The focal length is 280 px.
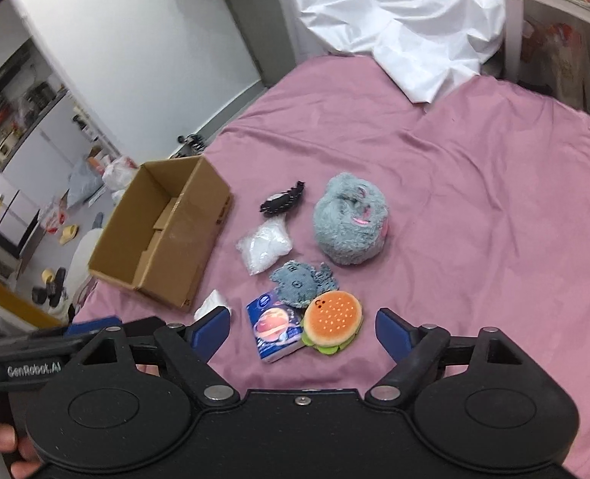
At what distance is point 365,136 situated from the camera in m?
0.398

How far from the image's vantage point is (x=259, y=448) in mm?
41

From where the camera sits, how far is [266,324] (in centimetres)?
27.6

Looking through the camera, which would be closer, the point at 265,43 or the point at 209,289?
the point at 209,289

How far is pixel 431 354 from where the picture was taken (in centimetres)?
7.1

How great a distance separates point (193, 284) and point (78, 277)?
1.397m

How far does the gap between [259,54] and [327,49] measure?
1.018 metres

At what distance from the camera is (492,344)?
73mm

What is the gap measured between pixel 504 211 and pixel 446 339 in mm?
256

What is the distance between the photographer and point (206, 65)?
1.273 meters

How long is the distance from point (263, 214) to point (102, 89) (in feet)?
3.896

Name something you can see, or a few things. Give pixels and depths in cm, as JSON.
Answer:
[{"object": "burger", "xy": [332, 321], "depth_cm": 23.9}]

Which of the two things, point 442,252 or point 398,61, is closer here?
point 442,252

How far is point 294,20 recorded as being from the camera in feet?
2.225

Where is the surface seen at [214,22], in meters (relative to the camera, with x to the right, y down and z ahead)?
(-0.445, -1.172, 1.154)

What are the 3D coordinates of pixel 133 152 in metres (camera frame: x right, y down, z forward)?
(-0.809, -0.436, 1.203)

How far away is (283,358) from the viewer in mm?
263

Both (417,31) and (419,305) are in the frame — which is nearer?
(419,305)
